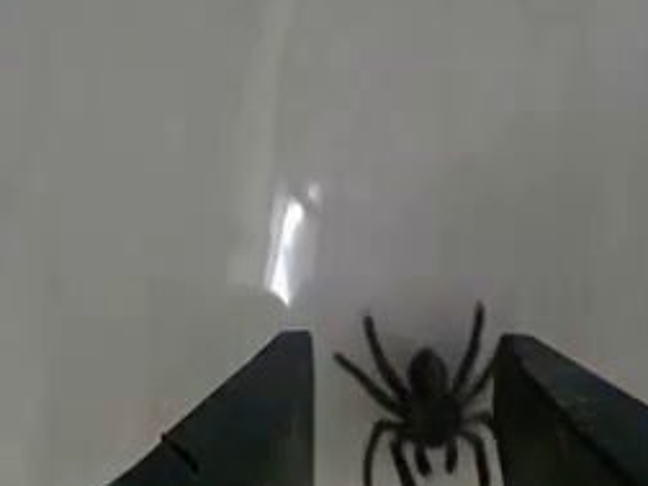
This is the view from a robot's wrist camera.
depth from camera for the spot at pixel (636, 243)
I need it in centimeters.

13.6 centimetres

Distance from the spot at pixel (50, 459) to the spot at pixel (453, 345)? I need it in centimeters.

7.4 centimetres

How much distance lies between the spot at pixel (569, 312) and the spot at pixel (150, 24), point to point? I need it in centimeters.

8.7 centimetres

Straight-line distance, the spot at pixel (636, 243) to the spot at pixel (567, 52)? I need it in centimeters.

3.3 centimetres

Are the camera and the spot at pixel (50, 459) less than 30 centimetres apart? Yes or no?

yes

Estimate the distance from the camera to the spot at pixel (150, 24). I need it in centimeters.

14.7 centimetres

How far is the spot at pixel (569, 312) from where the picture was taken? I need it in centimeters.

13.8 centimetres

